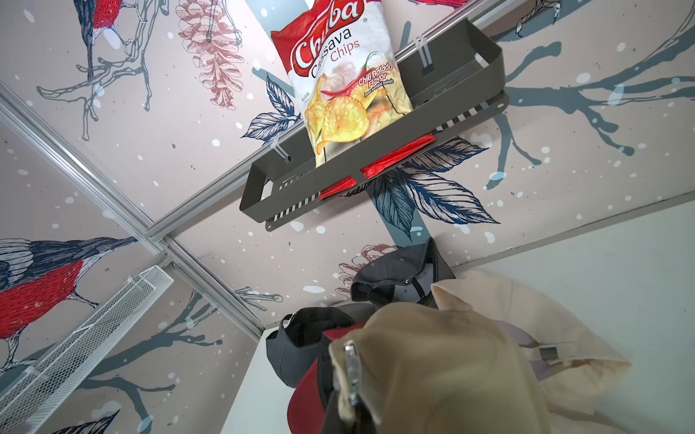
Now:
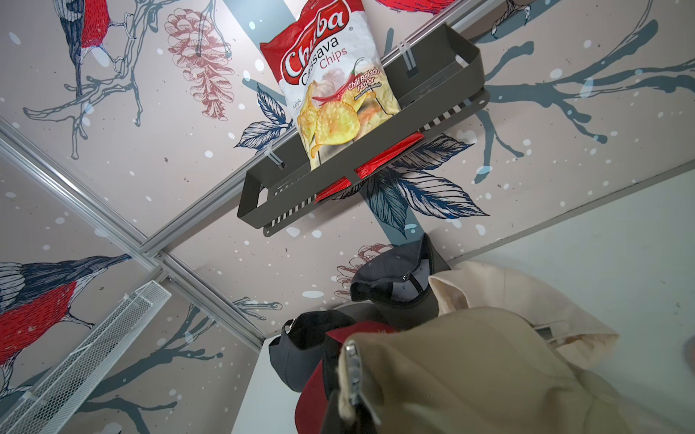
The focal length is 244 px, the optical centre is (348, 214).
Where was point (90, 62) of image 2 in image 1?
[102, 43]
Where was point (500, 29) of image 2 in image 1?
[525, 27]
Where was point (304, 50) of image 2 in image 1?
[316, 41]
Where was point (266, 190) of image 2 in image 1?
[271, 183]
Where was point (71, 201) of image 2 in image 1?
[81, 182]
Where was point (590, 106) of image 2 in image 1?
[618, 115]
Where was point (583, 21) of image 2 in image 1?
[618, 22]
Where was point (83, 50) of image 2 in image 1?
[94, 31]
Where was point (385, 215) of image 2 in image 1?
[391, 216]
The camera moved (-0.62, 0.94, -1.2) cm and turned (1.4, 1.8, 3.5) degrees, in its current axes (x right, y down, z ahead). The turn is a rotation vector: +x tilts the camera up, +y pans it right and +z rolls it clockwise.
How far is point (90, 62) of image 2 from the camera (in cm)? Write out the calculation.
Match in image 1: (102, 43)
Lens distortion: small, but non-square pixels can throw off triangulation
Depth ≈ 44.7 cm
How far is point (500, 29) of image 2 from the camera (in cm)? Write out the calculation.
Match in image 1: (525, 27)
Lens distortion: small, but non-square pixels can throw off triangulation
Depth ≈ 40.0 cm
